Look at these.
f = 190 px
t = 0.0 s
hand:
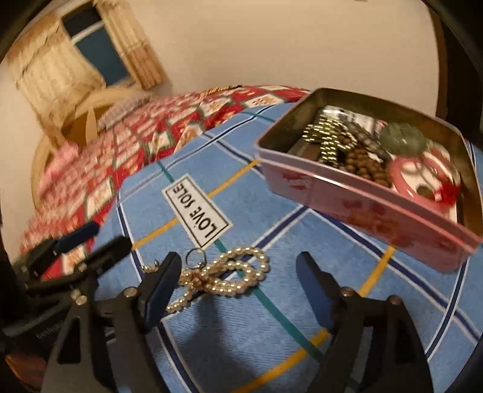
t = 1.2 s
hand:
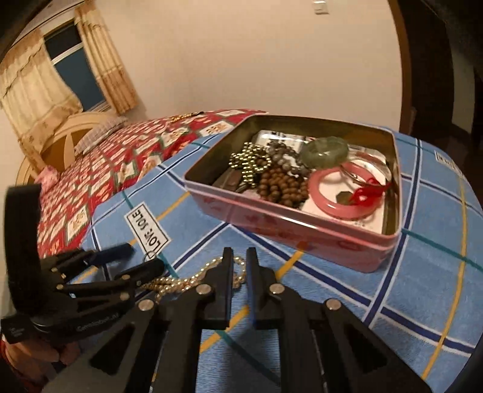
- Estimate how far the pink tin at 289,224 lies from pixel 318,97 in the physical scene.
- The actual distance between pixel 318,97 and the pink tin at 289,224 is close to 127.0 centimeters.
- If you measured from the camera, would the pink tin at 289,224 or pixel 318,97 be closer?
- Depth-wise, of the pink tin at 289,224 and pixel 318,97, the nearer is the pink tin at 289,224.
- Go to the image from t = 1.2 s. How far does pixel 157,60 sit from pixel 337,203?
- The segment joining pixel 337,203 and pixel 157,60 has a length of 243.2 centimeters.
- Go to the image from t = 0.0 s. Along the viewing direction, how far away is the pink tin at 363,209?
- The pink tin at 363,209 sits 10.2 centimeters from the camera.
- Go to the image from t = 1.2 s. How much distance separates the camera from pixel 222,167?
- The distance between the camera and pixel 222,167 comes out to 23.6 centimeters.
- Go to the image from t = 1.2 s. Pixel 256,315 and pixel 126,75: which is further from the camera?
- Ranking pixel 256,315 and pixel 126,75 by depth, the farther comes out as pixel 126,75.
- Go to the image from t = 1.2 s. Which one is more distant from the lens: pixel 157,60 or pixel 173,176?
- Of pixel 157,60 and pixel 173,176, the camera is farther from pixel 157,60.
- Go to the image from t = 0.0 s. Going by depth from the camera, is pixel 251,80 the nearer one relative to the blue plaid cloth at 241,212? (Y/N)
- N
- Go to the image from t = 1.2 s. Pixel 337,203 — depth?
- Along the camera's viewing axis, pixel 337,203 is 16.0 centimeters out.
